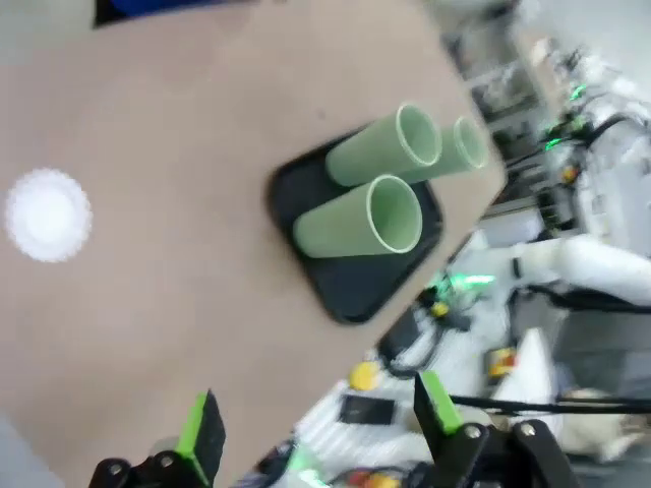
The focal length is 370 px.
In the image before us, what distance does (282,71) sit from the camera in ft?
1.681

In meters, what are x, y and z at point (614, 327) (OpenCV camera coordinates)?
(2.961, 0.811, 2.862)

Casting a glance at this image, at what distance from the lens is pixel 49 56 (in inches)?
11.94

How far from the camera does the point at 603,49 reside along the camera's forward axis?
284.5cm

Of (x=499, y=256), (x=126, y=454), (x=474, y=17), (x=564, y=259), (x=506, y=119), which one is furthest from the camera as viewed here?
(x=474, y=17)

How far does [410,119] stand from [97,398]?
51.5cm

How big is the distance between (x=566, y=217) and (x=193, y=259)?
2444mm

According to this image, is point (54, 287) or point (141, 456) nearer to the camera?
point (54, 287)

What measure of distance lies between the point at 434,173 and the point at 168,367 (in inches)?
18.71

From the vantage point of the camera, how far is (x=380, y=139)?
44.7cm

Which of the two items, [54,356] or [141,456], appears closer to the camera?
[54,356]

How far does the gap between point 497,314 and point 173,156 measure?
1.077m

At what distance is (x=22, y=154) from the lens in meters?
0.291

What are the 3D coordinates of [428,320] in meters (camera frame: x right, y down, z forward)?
(0.261, 0.181, 0.884)

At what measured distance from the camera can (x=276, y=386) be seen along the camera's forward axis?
46.0 centimetres

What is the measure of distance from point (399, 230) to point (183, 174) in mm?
266

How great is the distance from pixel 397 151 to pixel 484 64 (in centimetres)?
304.1

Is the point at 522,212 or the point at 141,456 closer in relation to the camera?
the point at 141,456

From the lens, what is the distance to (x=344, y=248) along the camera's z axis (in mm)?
431

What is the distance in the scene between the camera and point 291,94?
20.39 inches

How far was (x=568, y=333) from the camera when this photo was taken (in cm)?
328.2

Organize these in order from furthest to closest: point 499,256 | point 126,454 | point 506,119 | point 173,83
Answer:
point 506,119, point 499,256, point 173,83, point 126,454

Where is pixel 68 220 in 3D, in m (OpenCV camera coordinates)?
(-0.271, -0.030, 0.325)
